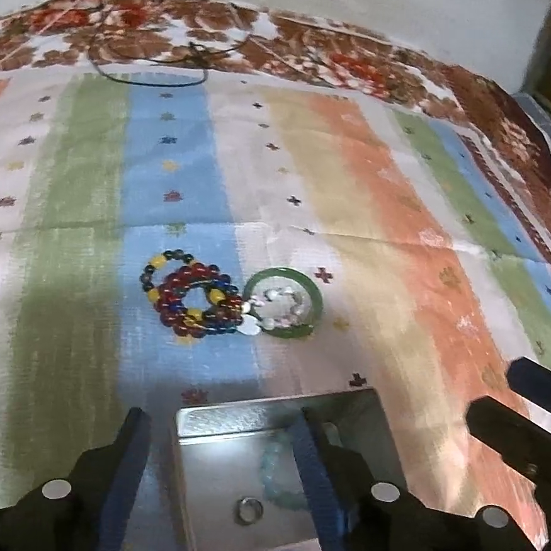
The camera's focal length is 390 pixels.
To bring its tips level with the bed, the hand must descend 5.7 inches.
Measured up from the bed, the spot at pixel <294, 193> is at 0.0 inches.
